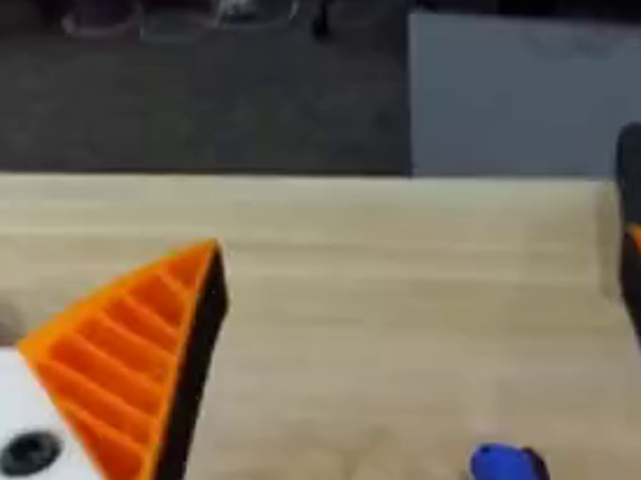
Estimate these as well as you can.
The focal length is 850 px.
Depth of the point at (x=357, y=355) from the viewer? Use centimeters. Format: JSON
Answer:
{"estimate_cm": 59.4}
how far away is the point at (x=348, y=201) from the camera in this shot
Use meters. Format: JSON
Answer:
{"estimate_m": 0.730}
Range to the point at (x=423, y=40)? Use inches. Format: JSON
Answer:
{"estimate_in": 63.8}
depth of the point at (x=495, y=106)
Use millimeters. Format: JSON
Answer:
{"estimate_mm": 1653}
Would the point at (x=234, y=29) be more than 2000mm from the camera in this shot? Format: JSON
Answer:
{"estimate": true}
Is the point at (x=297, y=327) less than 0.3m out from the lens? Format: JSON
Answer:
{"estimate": false}
